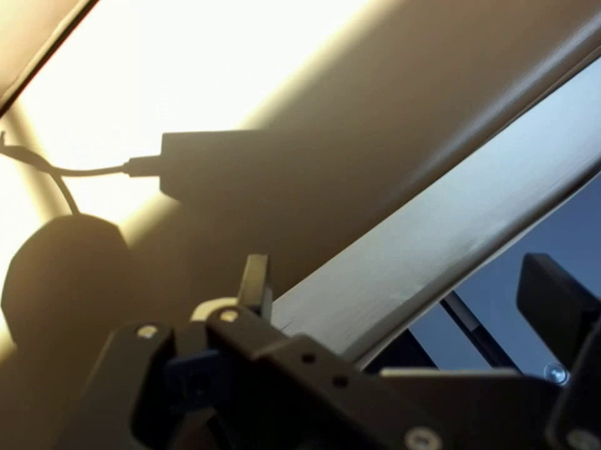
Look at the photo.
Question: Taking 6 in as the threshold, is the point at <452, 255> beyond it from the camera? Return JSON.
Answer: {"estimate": true}

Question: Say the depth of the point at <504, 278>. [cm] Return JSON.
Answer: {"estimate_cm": 137.2}

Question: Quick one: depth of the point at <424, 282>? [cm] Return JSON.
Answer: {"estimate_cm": 20.1}

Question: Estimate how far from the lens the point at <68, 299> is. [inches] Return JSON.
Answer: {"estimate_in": 11.3}

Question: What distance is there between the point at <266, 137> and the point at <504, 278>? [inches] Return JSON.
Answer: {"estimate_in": 51.3}

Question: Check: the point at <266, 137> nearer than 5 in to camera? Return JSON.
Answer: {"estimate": false}

